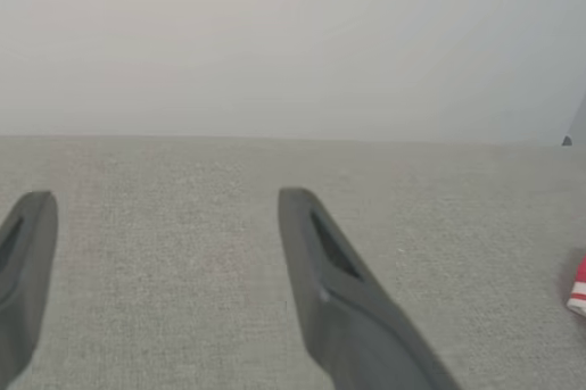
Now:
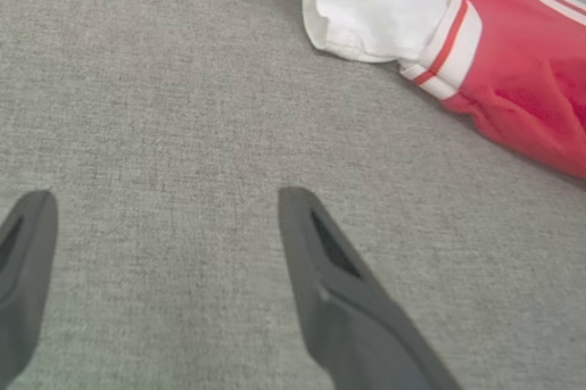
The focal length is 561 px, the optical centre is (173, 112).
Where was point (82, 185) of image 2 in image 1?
[214, 370]
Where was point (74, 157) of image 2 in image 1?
[204, 351]
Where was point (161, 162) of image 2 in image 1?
[260, 346]
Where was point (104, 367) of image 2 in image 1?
out of view
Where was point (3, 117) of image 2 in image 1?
[153, 330]
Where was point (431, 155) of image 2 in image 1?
[443, 313]
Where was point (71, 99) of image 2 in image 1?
[192, 310]
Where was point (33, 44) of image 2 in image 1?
[158, 274]
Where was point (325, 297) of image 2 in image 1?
on the gripper
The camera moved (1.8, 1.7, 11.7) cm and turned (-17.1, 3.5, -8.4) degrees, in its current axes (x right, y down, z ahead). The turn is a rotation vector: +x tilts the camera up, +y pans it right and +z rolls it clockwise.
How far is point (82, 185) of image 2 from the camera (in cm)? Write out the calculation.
In image 1: (214, 370)
Lens distortion: small
With the camera's turn undone = (214, 370) rotated by (17.1, -3.5, 8.4) degrees = (154, 188)
Parallax in x = 154 - 82 = 72 px
Pixels from centre = 154 - 173 = -19 px
Depth = (focal length * move right - pixels from centre * move ahead) / parallax = (561 * 1.8 - (-19) * 11.7) / 72 = (1009.8 - (-222.3)) / 72 = 1232.1 / 72 = 17.1 cm
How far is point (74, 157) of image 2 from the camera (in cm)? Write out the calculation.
In image 1: (204, 351)
Lens distortion: small
With the camera's turn undone = (204, 351) rotated by (17.1, -3.5, 8.4) degrees = (148, 171)
Parallax in x = 148 - 74 = 74 px
Pixels from centre = 148 - 173 = -25 px
Depth = (focal length * move right - pixels from centre * move ahead) / parallax = (561 * 1.8 - (-25) * 11.7) / 74 = (1009.8 - (-292.5)) / 74 = 1302.3 / 74 = 17.6 cm
